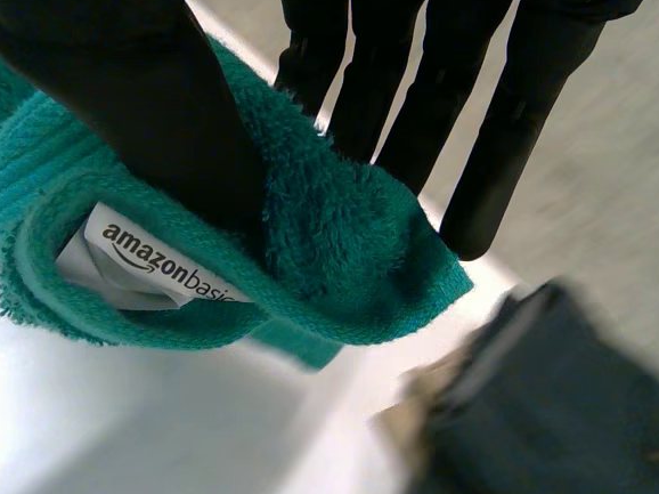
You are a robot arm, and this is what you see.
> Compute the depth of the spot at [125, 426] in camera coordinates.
From the viewpoint of this photo, the spot at [125, 426] is 8.7 in away.
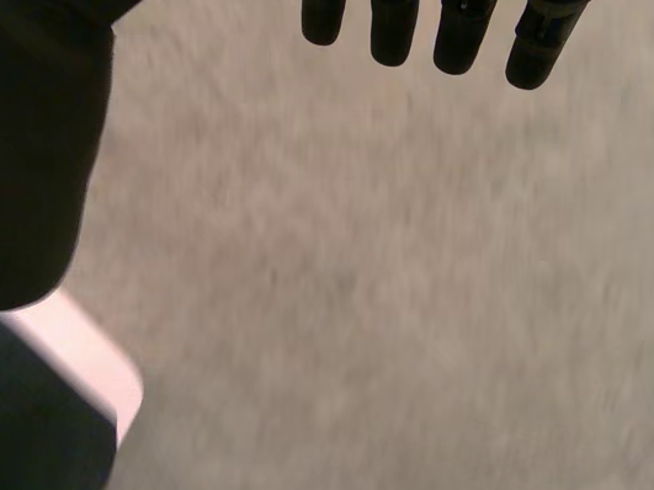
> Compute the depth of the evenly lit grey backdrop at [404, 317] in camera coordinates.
From the viewpoint of this photo, the evenly lit grey backdrop at [404, 317] is 24.5 in away.
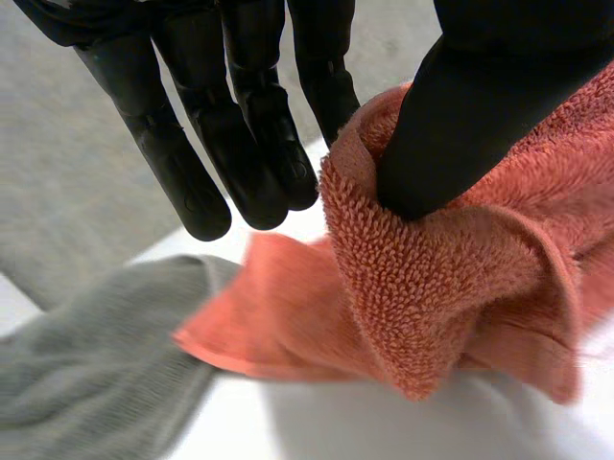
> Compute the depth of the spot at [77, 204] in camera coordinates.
From the viewpoint of this photo, the spot at [77, 204] is 24.3 in away.
